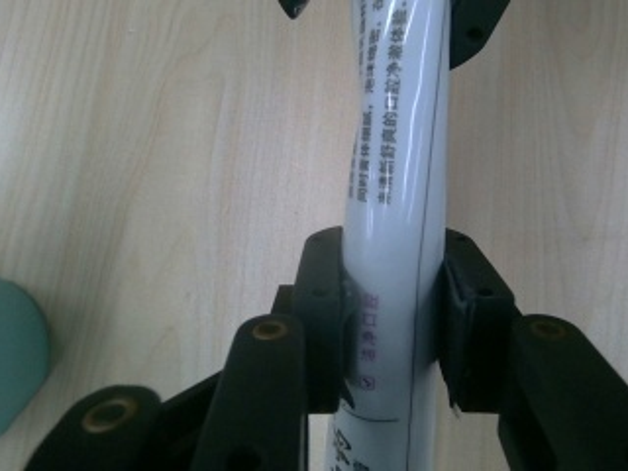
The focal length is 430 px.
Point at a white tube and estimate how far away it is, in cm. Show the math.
Pixel: (381, 438)
Edges: (343, 233), (441, 238)
Size in the image = √((441 - 343)² + (238 - 233)²) = 98 px
Actual size ≈ 1.9 cm
Depth = focal length × actual size / size in the image = 430 × 1.9 / 98 = 8.3 cm
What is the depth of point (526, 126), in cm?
18.5
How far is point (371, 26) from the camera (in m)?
0.076
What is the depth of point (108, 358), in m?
0.178
